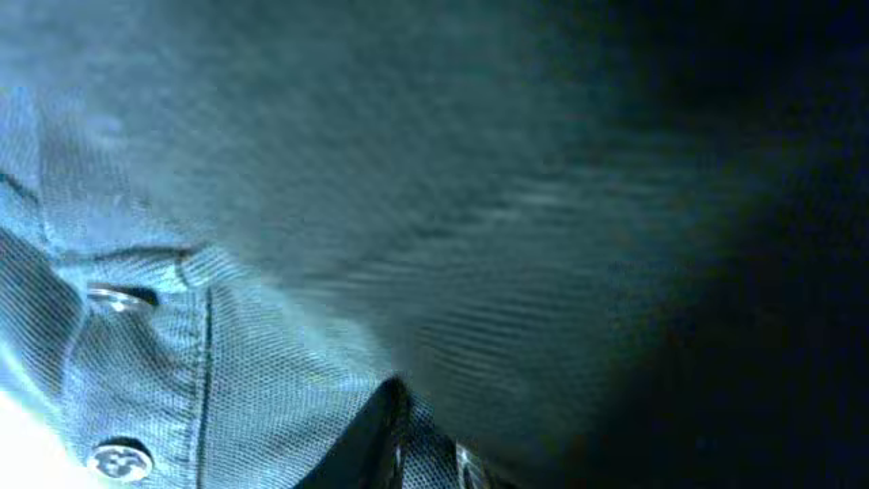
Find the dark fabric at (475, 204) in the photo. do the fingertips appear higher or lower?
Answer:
Lower
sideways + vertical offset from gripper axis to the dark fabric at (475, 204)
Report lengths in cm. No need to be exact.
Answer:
1 cm to the right / 4 cm up
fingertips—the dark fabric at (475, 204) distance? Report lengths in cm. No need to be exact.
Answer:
Approximately 4 cm
